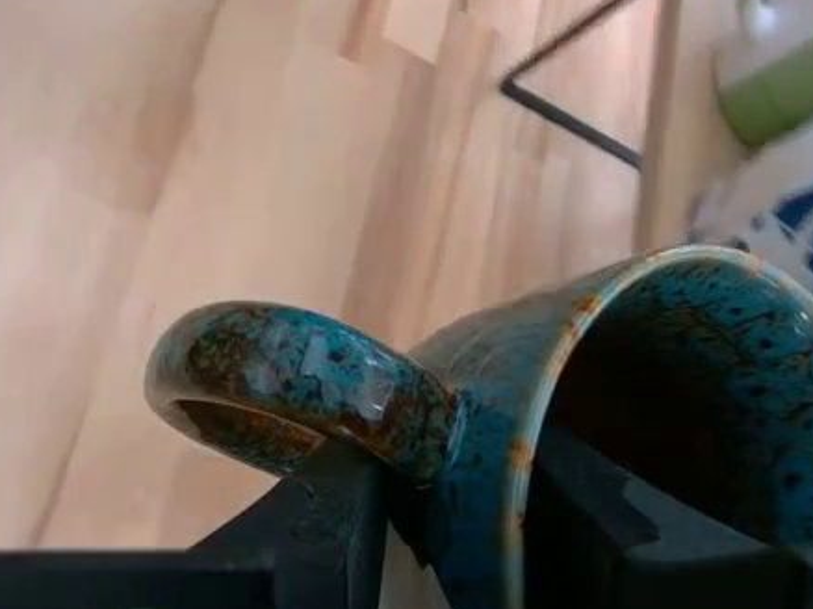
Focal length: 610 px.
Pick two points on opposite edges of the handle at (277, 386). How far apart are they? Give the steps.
Physical size ≈ 4.5 cm
Edge pixels: (161, 340), (449, 455)
Size in pixels = √((449 - 161)² + (455 - 340)²) = 310 px
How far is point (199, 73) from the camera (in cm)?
32.5
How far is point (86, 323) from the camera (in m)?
0.284
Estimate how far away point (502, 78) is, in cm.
41.9
